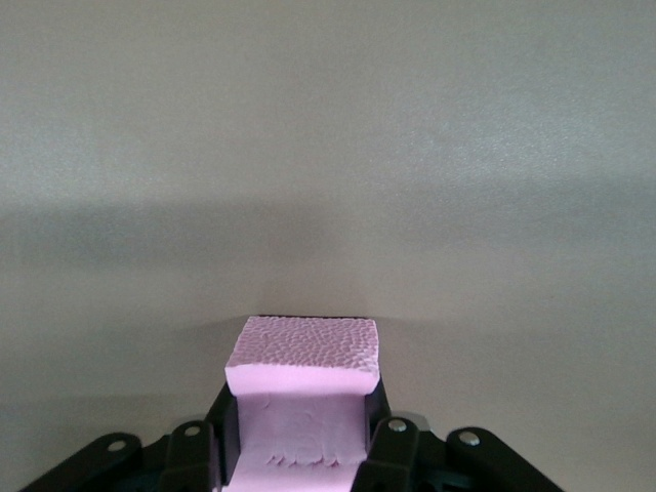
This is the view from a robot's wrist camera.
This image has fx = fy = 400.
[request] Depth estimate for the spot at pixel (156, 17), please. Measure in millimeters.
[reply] Roughly 178 millimeters
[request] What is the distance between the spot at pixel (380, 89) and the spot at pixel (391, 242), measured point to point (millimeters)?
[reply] Roughly 72 millimeters
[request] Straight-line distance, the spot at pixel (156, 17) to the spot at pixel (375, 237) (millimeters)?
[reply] Roughly 142 millimeters
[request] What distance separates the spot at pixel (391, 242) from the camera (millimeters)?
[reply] Roughly 193 millimeters
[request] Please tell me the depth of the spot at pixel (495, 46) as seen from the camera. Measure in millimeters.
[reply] Roughly 181 millimeters
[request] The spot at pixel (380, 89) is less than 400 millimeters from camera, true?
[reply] Yes
